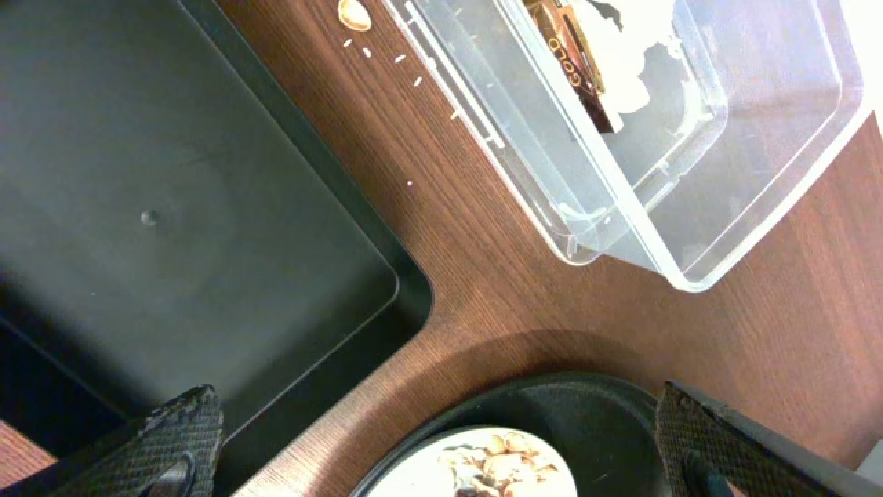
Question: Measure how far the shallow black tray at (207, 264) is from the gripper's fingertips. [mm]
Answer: 202

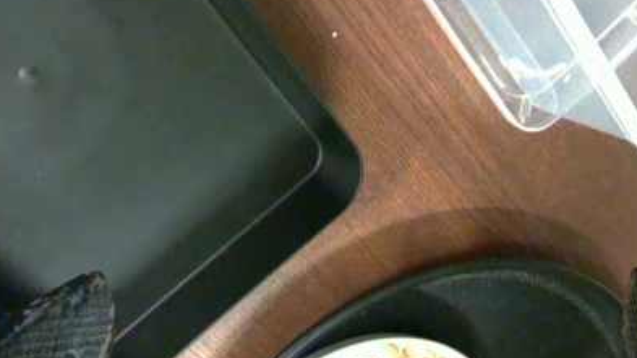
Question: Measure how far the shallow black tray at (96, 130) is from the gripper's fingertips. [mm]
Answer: 202

